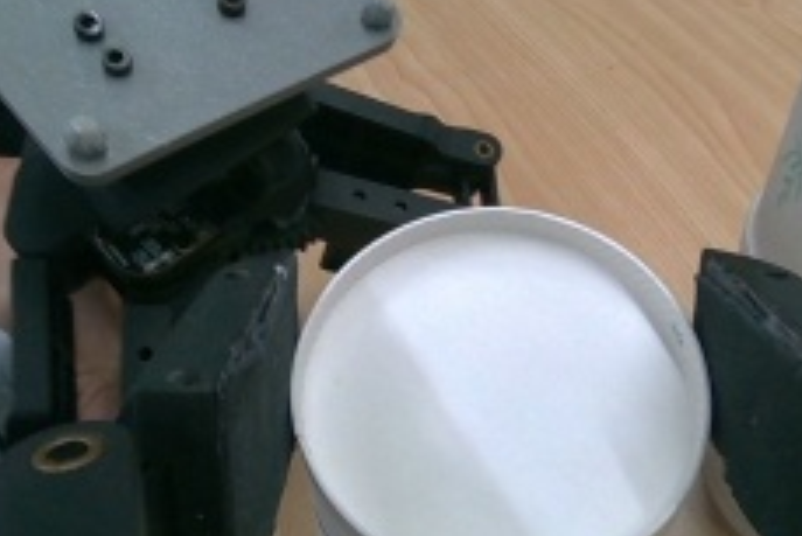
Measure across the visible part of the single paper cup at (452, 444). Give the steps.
True size ≈ 4.5 cm
Edges: (302, 444), (702, 444)
Size in the image = 702 - 302 = 400 px
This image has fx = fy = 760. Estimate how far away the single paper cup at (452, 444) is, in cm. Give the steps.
Depth = focal length × true size / size in the image = 760 × 4.5 / 400 = 8.6 cm
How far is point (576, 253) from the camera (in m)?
0.104
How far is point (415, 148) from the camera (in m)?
0.192
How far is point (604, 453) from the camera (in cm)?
8.6
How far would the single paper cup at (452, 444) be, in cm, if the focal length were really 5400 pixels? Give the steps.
Depth = focal length × true size / size in the image = 5400 × 4.5 / 400 = 60.8 cm
